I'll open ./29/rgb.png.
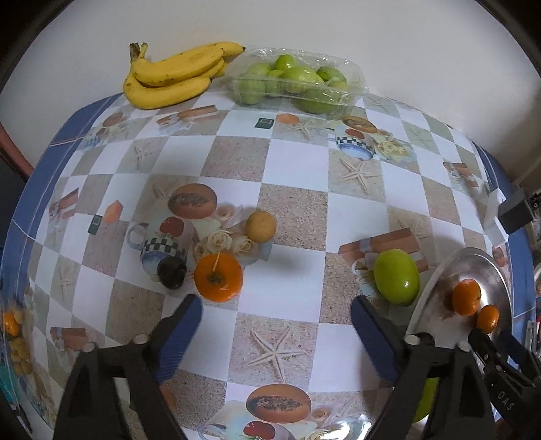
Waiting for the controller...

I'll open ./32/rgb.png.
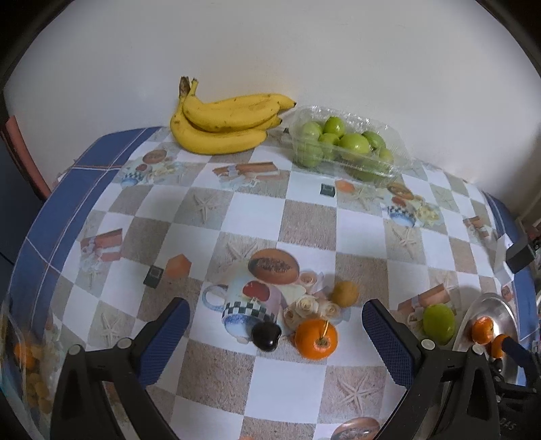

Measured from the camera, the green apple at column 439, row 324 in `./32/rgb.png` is 15 cm away.
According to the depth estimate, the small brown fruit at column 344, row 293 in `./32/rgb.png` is 18 cm from the camera.
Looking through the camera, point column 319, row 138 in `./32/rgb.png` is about 31 cm away.
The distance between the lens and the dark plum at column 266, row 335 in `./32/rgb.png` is 16 cm.
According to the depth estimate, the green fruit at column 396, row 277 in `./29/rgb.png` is 14 cm from the camera.
